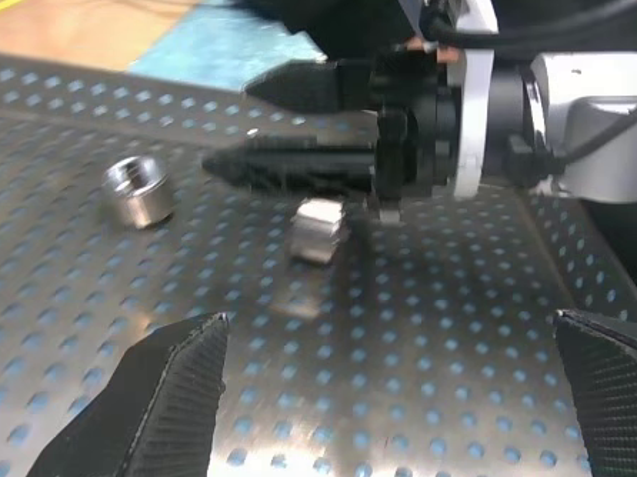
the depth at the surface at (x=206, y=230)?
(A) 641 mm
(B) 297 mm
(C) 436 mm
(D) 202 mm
(B) 297 mm
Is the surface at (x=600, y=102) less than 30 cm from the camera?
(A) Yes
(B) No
(A) Yes
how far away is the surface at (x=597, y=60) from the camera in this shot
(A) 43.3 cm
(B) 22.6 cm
(B) 22.6 cm
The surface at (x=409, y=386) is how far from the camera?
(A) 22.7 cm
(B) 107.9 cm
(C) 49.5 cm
(A) 22.7 cm
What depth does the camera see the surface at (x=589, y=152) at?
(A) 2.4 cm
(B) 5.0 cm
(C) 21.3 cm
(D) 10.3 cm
(C) 21.3 cm
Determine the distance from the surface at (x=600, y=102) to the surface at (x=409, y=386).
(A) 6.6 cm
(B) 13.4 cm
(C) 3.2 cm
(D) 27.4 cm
(B) 13.4 cm
